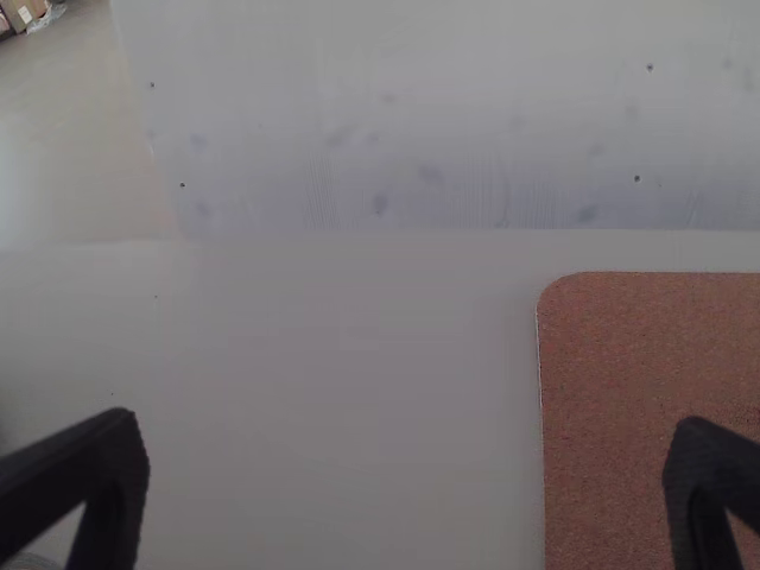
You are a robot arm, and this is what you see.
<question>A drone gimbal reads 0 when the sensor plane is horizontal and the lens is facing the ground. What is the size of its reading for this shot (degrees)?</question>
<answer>47 degrees.</answer>
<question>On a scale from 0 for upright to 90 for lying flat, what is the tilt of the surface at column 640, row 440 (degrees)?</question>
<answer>89 degrees.</answer>
